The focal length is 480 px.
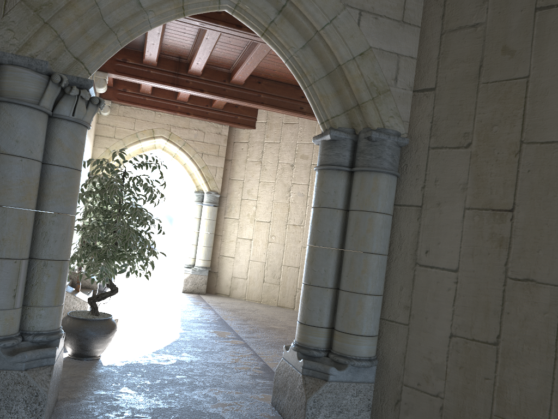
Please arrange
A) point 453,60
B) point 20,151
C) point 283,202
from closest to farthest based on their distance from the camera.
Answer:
point 20,151, point 453,60, point 283,202

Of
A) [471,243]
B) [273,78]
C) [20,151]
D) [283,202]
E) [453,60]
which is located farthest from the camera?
[283,202]

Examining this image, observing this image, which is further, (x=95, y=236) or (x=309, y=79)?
(x=95, y=236)

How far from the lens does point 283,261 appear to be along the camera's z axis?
7930mm

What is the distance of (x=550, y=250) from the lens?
7.50 ft

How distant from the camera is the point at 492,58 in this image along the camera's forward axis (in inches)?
101

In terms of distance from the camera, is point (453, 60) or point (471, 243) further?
point (453, 60)

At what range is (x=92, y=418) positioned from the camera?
8.40 ft

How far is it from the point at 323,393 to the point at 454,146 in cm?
154

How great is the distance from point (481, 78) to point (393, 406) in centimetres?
188

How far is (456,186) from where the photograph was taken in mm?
2634

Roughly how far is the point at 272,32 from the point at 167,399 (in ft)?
7.47

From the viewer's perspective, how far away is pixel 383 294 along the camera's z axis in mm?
2876

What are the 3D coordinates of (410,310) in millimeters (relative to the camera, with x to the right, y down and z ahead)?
(746, 447, 2749)

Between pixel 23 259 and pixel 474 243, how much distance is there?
2.24 metres

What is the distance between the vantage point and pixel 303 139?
7931 millimetres

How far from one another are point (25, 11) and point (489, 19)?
7.63 feet

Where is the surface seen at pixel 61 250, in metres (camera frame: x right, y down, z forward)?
(-1.09, 0.09, 2.41)

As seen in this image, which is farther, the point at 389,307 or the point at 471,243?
the point at 389,307

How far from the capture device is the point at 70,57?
2.39 meters

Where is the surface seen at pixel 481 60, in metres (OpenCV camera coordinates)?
(1.10, -0.93, 2.61)

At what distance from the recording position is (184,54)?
6318 millimetres

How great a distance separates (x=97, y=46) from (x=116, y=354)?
2.41 metres
